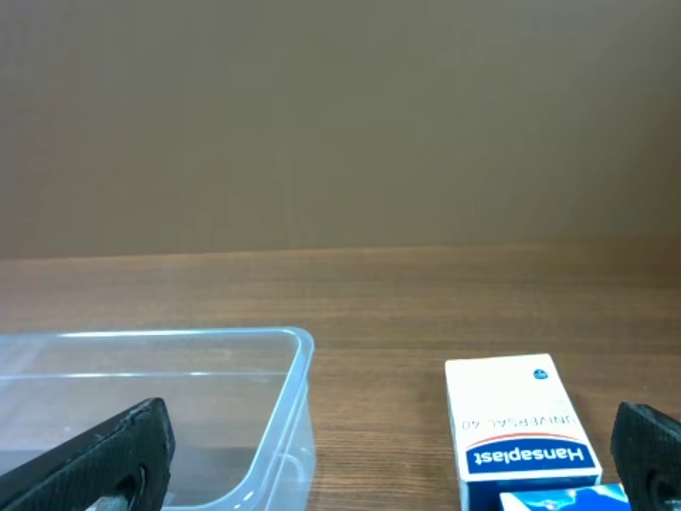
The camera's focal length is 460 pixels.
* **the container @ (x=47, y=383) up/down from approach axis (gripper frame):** down: 144 mm
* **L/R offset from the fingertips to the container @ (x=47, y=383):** left: 251 mm
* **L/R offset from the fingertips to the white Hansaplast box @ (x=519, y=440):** right: 70 mm
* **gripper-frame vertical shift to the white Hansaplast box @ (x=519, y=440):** down: 148 mm
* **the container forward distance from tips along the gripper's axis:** 178 mm
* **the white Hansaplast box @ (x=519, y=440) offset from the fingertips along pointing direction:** 136 mm
